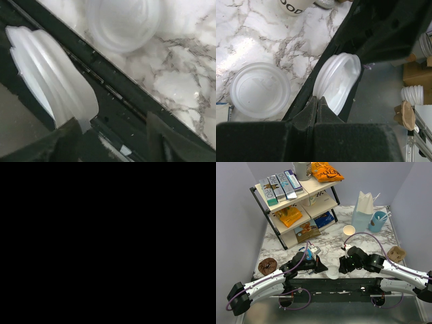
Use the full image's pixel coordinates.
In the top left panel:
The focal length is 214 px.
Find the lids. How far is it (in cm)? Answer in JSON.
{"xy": [50, 74], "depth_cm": 12.9}
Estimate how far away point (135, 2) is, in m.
0.241
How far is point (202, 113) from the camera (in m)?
0.253
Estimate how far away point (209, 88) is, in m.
0.243
